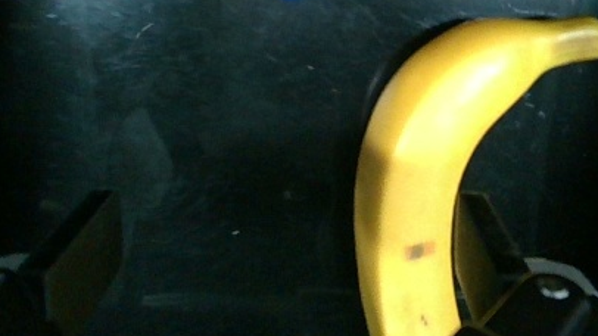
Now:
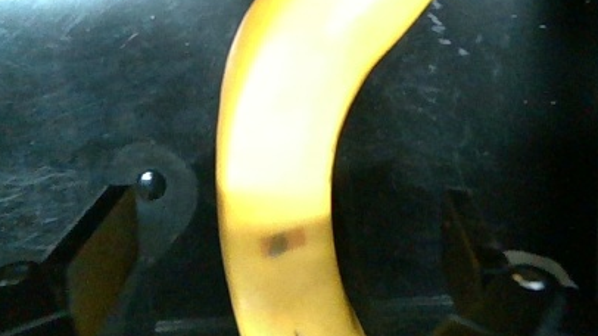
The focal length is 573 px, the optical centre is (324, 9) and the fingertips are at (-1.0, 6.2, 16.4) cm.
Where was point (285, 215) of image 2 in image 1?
[422, 232]
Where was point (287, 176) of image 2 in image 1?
[427, 204]
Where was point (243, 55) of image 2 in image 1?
[398, 113]
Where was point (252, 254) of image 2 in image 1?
[397, 257]
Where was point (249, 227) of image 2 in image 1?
[396, 239]
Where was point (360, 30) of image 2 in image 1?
[486, 102]
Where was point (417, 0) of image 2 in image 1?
[526, 82]
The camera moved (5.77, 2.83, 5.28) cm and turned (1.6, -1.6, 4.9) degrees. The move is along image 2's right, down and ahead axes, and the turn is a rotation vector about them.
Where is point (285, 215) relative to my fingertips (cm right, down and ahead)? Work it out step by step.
Same point in image 1: (422, 232)
Lens distortion: small
Without the rotation = (422, 232) rotated by (-1.6, 1.6, -4.9) degrees = (459, 242)
Shift in x = 459 - 285 = 174 px
Pixels from centre = 459 - 324 = 135 px
Depth = (focal length * move right - pixels from centre * move ahead) / shift = (573 * 5.77 - 135 * 5.28) / 174 = (3306.21 - 712.8) / 174 = 2593.41 / 174 = 14.9 cm
Right of the camera = (x - centre x) * depth / focal length = (285 - 324) * 14.9 / 573 = -1.0 cm
Down from the camera = (y - centre y) * depth / focal length = (215 - 9) * 14.9 / 573 = 5.4 cm
Offset = (right, down, depth) - fingertips = (-1.0, 5.4, 14.9) - (-1.0, 6.2, 16.4) = (0.0, -0.8, -1.5) cm
Would the fingertips close on that exact spot? yes
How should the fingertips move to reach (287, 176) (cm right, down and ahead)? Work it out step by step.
Same point in image 1: (427, 204)
Lens distortion: small
Without the rotation = (427, 204) rotated by (-1.6, 1.6, -4.9) degrees = (462, 213)
Shift in x = 462 - 287 = 175 px
Pixels from centre = 462 - 324 = 138 px
Depth = (focal length * move right - pixels from centre * move ahead) / shift = (573 * 5.77 - 138 * 5.28) / 175 = (3306.21 - 728.64) / 175 = 2577.57 / 175 = 14.7 cm
Right of the camera = (x - centre x) * depth / focal length = (287 - 324) * 14.7 / 573 = -0.9 cm
Down from the camera = (y - centre y) * depth / focal length = (176 - 9) * 14.7 / 573 = 4.3 cm
Offset = (right, down, depth) - fingertips = (-0.9, 4.3, 14.7) - (-1.0, 6.2, 16.4) = (0.1, -1.9, -1.7) cm
Would the fingertips close on that exact spot? no
